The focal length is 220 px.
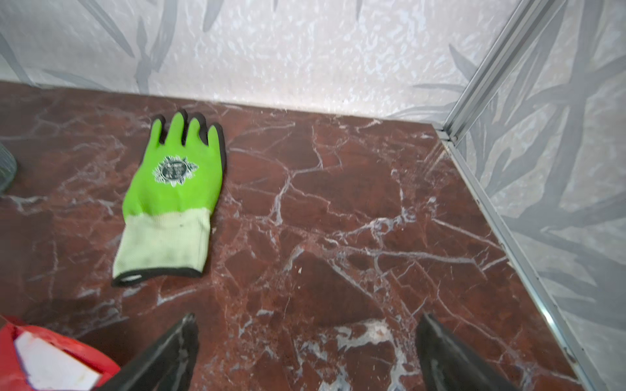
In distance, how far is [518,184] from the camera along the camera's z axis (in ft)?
1.11

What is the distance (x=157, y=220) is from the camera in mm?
230

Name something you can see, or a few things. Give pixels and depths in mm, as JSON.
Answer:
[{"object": "green glove", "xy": [172, 170], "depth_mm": 263}]

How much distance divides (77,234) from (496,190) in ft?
1.89

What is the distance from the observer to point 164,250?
8.43 inches

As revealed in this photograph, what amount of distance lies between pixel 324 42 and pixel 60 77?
0.47 metres

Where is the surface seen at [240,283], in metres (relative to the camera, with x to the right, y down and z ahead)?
(-0.063, 0.078, 0.212)

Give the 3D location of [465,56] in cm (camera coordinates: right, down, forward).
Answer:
(27.5, -22.5, 37.7)

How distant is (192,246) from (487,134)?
0.50 m

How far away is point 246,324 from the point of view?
7.59 inches

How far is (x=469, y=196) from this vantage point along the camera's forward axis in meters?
0.31

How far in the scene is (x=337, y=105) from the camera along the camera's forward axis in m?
0.44

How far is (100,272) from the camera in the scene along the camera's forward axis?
0.672ft

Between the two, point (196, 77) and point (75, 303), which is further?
point (196, 77)

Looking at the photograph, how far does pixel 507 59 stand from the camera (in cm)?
35.1

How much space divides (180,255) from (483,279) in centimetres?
31.7

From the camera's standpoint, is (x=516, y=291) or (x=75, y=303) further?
(x=516, y=291)

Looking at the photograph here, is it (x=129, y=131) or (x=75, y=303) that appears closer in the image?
(x=75, y=303)
